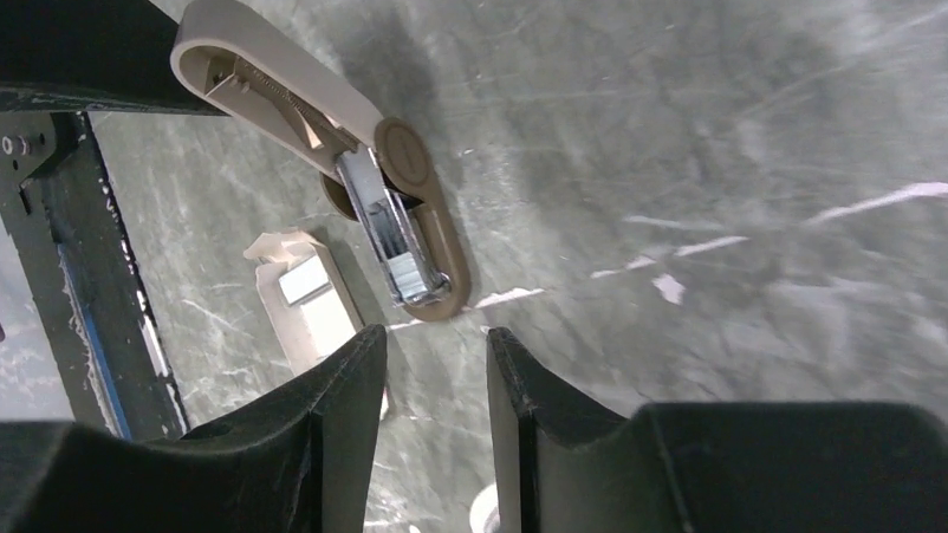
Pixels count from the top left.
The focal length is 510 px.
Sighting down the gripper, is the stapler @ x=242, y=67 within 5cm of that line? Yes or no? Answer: no
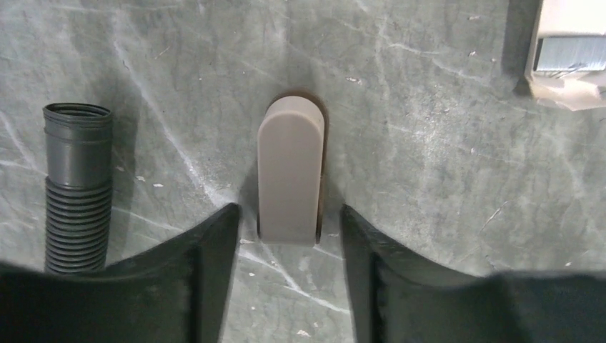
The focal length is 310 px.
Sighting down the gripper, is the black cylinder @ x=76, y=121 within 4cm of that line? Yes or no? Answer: no
